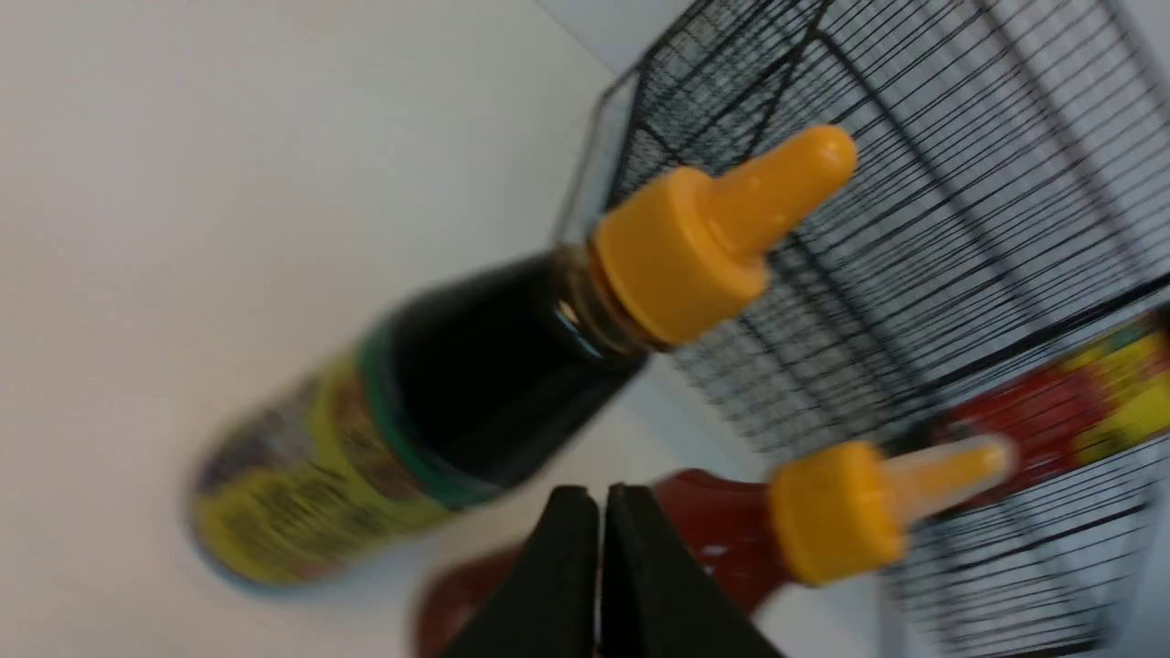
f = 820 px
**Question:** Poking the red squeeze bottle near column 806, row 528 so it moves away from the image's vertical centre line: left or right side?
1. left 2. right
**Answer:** 1

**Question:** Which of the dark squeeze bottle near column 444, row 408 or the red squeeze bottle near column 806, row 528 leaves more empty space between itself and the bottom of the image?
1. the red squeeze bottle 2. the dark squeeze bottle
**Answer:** 2

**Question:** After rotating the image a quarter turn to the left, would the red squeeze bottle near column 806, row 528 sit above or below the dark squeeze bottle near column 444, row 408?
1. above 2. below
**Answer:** 1

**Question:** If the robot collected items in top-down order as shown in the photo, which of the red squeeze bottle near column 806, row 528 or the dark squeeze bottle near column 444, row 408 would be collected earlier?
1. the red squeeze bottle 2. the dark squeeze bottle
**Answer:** 2

